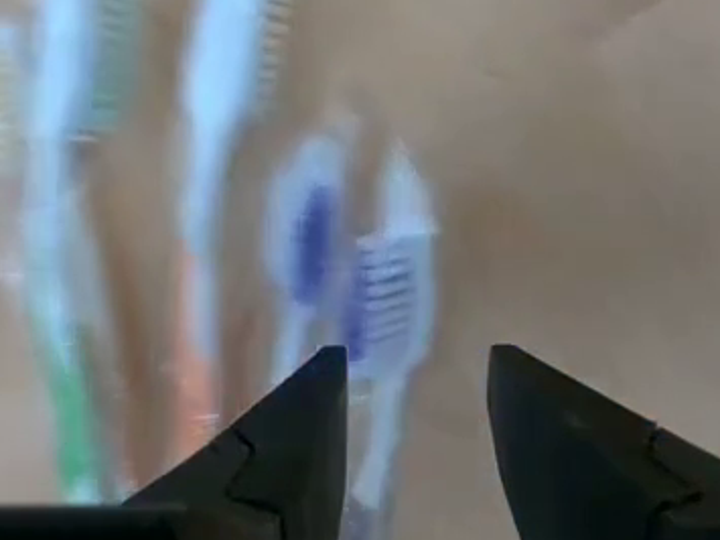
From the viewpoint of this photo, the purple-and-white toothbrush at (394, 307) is 13 cm away.
